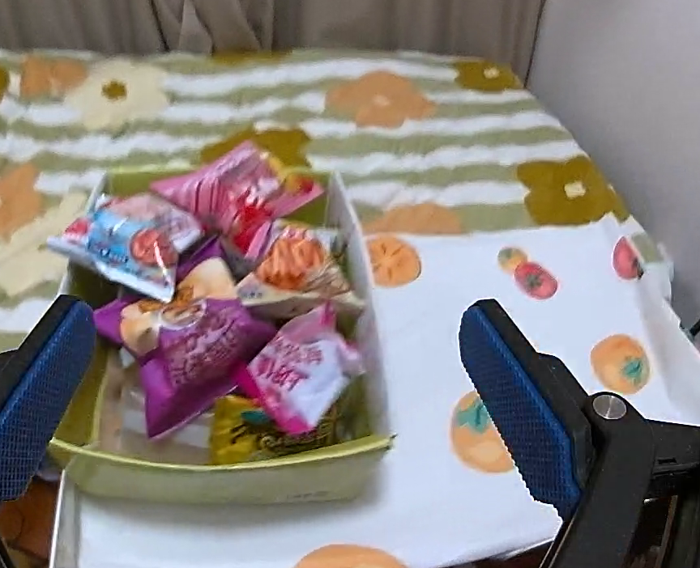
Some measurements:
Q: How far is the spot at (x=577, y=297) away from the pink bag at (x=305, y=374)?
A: approx. 40.6 cm
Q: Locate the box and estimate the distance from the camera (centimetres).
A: (x=224, y=475), 31.4 cm
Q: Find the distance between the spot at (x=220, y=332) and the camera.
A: approx. 35.3 cm
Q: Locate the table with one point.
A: (x=491, y=491)
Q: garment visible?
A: no
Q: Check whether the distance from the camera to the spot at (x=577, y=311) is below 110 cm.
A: yes
